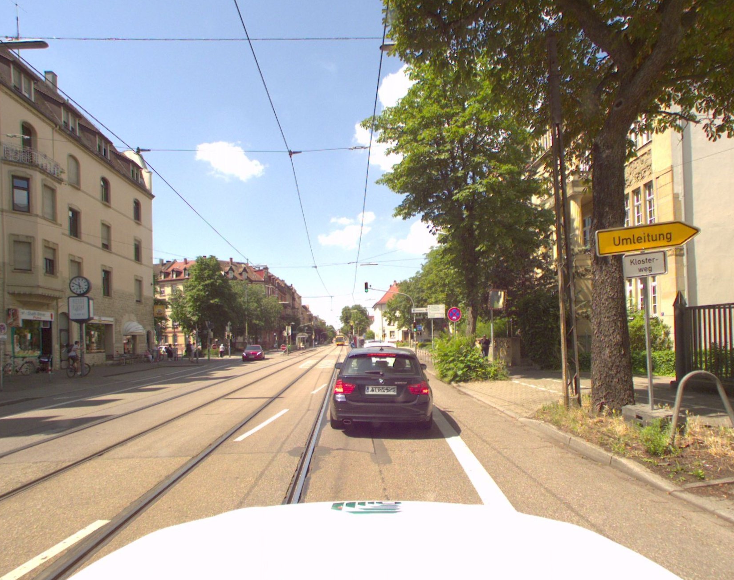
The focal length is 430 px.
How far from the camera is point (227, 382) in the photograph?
56.5ft

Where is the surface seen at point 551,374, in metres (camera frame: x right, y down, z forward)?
(6.85, 3.17, 15.95)

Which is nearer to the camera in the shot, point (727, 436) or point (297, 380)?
point (727, 436)

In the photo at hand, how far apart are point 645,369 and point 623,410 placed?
39.6ft

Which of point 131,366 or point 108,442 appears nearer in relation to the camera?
point 108,442

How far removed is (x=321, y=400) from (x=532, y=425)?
531cm

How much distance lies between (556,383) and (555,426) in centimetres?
692

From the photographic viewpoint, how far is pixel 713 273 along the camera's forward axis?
62.2ft

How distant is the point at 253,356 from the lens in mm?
38991

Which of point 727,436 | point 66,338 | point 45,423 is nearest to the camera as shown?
point 727,436

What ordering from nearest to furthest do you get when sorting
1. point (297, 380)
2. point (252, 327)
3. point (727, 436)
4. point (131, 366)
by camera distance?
1. point (727, 436)
2. point (297, 380)
3. point (131, 366)
4. point (252, 327)

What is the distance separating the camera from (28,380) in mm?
20081

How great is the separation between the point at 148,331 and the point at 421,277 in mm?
32723

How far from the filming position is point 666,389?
36.4 feet

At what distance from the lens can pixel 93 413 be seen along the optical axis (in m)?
9.92

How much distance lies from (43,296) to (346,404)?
24.3m

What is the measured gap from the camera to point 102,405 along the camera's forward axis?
11397 millimetres

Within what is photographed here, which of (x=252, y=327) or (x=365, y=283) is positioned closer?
(x=365, y=283)

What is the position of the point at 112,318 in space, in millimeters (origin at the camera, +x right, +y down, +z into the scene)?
(-19464, 2233, 32642)

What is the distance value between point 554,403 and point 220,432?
267 inches

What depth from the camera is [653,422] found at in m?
5.47

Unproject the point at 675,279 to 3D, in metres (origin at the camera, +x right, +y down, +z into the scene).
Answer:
(13.29, -0.35, 19.03)

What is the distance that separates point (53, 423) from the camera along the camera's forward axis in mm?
8683
